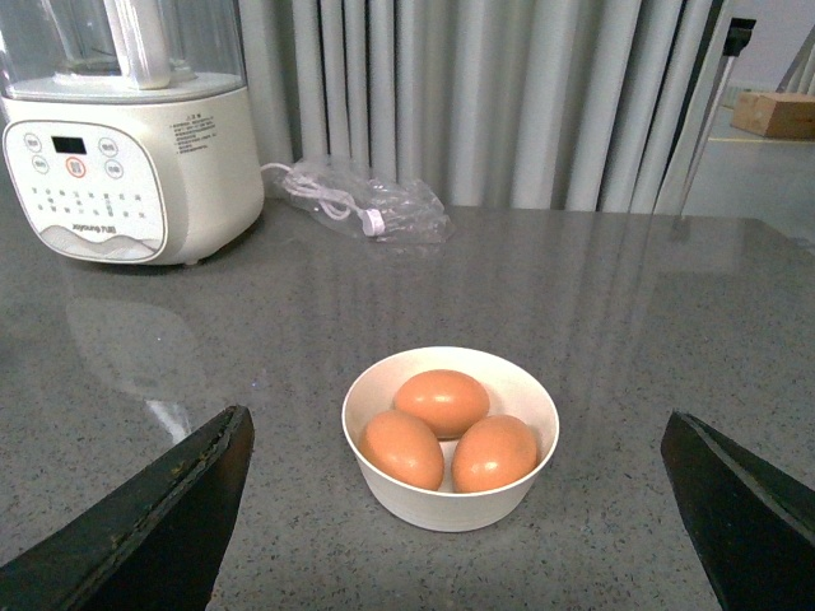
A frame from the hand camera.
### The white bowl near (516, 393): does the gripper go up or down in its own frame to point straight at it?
down

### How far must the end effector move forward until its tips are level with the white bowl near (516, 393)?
16.9 centimeters

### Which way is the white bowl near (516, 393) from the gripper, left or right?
right

